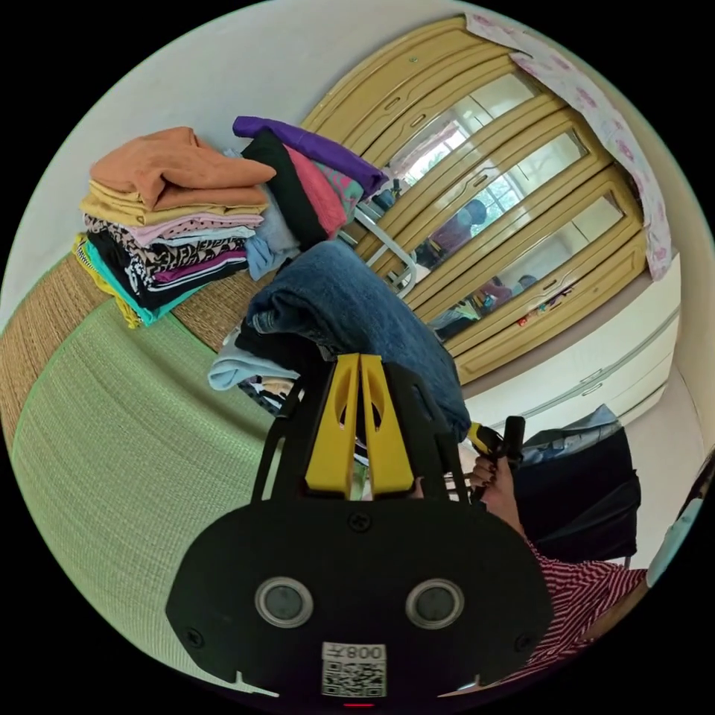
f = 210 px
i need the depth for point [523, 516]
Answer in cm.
Approximately 39.7 cm.

